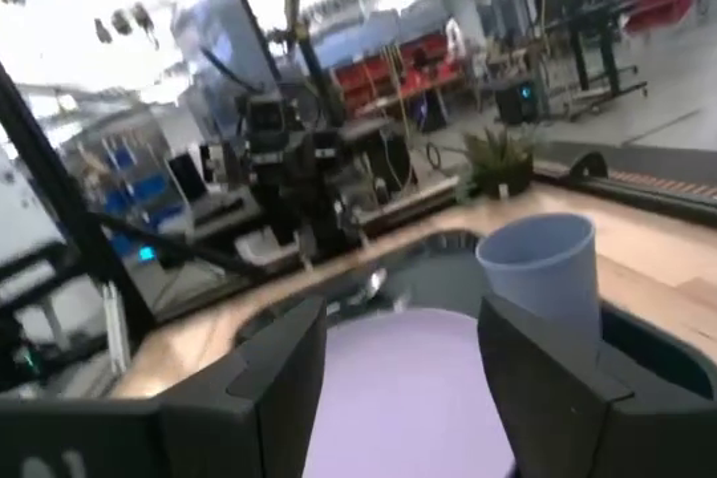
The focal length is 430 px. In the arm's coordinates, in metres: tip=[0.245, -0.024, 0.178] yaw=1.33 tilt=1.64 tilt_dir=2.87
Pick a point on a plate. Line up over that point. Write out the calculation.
Plate: pixel (405, 387)
Going straight down, the gripper lands: below the image
Gap right in the image ≈ -0.044 m
Gap up in the image ≈ 0.242 m
Image right, in the arm's axes = (cos(yaw), sin(yaw)) = (cos(1.33), sin(1.33)) = (0.238, 0.971)
Image up, in the arm's axes = (-sin(yaw), cos(yaw)) = (-0.971, 0.238)
Move = gap right × image right + gap up × image up = -0.044 × (0.238, 0.971) + 0.242 × (-0.971, 0.238) = (-0.245, 0.015) m
Target = tip + move = (0.245, -0.024) + (-0.245, 0.015) = (0.000, -0.009) m
Distance to move = √((-0.245)² + 0.015²) = 0.245 m
Lined up before the move (within 0.02 m)? 0.245 ≥ 0.02, so no
